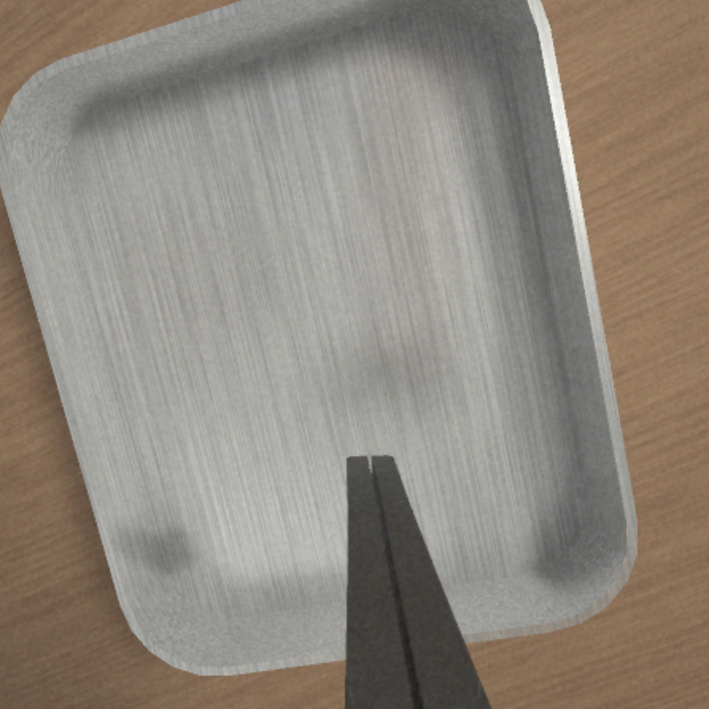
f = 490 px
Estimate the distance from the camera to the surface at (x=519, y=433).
approx. 21.5 cm
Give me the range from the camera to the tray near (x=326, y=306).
approx. 21.2 cm
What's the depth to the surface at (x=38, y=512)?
approx. 23.4 cm
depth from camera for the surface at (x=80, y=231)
approx. 21.3 cm
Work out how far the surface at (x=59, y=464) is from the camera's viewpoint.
approx. 23.0 cm
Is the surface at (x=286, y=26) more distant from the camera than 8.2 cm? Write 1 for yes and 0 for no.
1
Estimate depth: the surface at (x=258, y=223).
approx. 20.9 cm
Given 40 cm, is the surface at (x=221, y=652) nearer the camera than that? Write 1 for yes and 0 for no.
1
